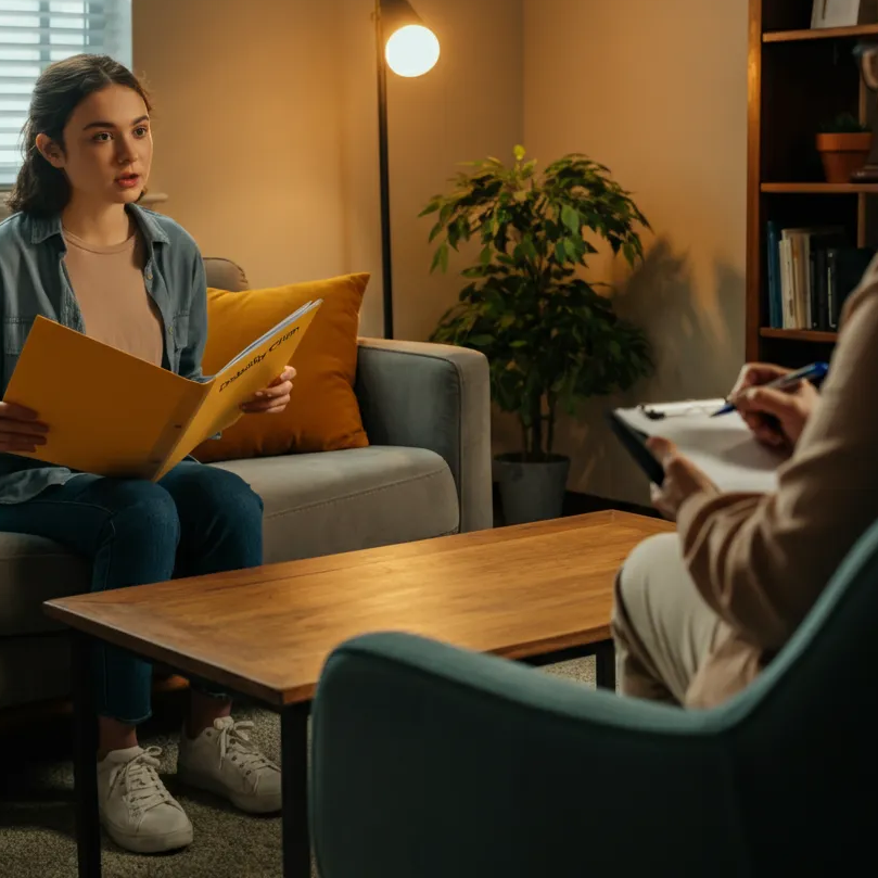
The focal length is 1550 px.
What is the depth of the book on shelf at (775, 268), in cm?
364.1
